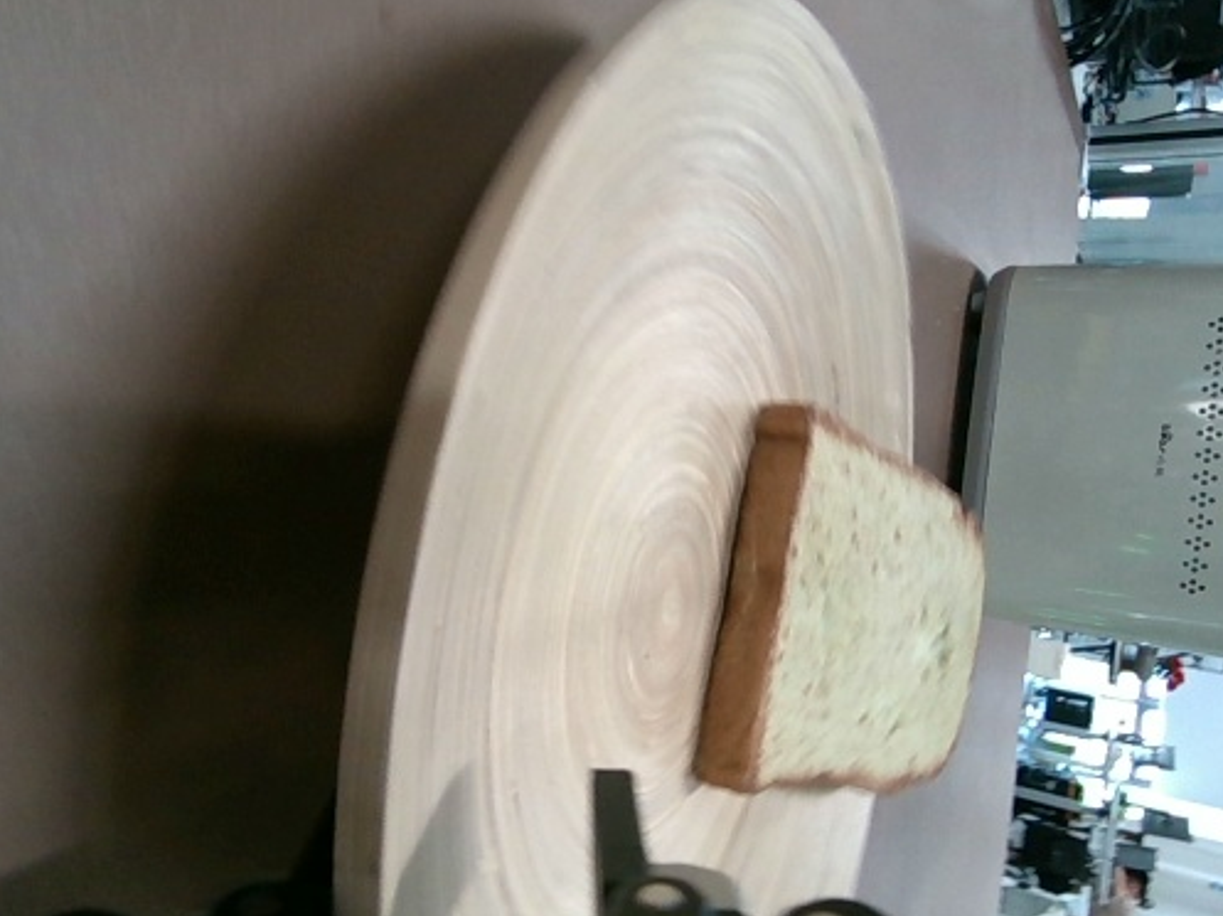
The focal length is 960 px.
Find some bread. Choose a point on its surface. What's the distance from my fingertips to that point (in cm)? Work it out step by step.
Where the fingertips would meet: pixel (491, 824), depth: about 16.4 cm
Bread: pixel (852, 599), depth: about 31.1 cm
Ahead = object depth - fingertip depth = 31.1 - 16.4 = 14.7 cm
Right of the fingertips: about 10.9 cm
Down from the fingertips: about -1.8 cm
Total distance = sqrt(ahead^2 + right^2 + down^2) = sqrt(14.7^2 + 10.9^2 + (-1.8)^2) = 18.4 cm
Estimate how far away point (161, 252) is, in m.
0.134
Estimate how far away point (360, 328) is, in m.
0.168
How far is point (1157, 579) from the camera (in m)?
0.586
